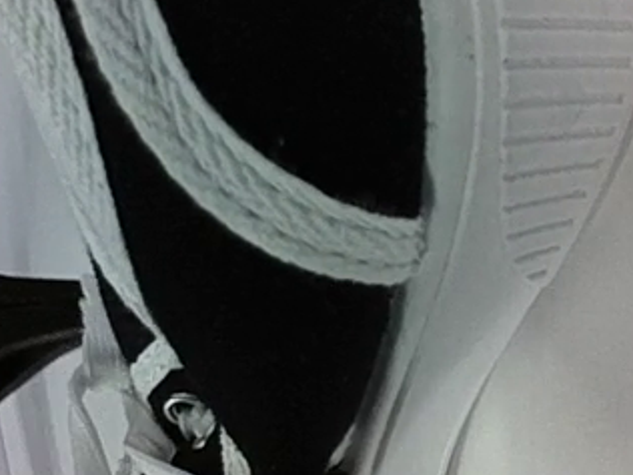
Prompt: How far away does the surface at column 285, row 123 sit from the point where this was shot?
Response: Approximately 2.8 inches

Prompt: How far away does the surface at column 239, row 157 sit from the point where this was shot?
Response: Approximately 2.7 inches

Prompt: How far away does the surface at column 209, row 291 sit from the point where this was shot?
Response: Approximately 3.0 inches

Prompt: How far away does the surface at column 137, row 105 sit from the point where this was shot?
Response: Approximately 2.6 inches

